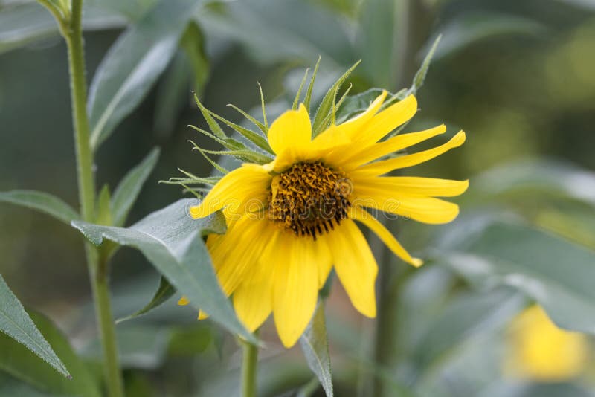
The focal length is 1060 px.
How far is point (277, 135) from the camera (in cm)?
27.8
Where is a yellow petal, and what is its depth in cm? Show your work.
Pixel: (413, 186)
Edge pixels: (352, 181), (465, 189)
Apparent size = √((465 - 352)² + (189 - 181)²) = 113 px
Actual size ≈ 3.2 cm
Depth = focal length × actual size / apparent size = 1060 × 3.2 / 113 = 30.0 cm
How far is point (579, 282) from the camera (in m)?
0.40
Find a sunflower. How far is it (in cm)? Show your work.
Pixel: (321, 212)
Edge pixels: (223, 290), (442, 125)
Apparent size = √((442 - 223)² + (290 - 125)²) = 274 px
Actual size ≈ 7.7 cm
Depth = focal length × actual size / apparent size = 1060 × 7.7 / 274 = 29.8 cm
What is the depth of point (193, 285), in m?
0.25
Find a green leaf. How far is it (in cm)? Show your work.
Pixel: (178, 256)
Edge pixels: (74, 221), (256, 340)
Apparent size = √((256 - 74)² + (340 - 221)²) = 217 px
Actual size ≈ 5.3 cm
Depth = focal length × actual size / apparent size = 1060 × 5.3 / 217 = 25.9 cm
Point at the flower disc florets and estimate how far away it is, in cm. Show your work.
Pixel: (309, 198)
Edge pixels: (268, 206), (350, 191)
Apparent size = √((350 - 268)² + (206 - 191)²) = 83 px
Actual size ≈ 2.4 cm
Depth = focal length × actual size / apparent size = 1060 × 2.4 / 83 = 30.7 cm
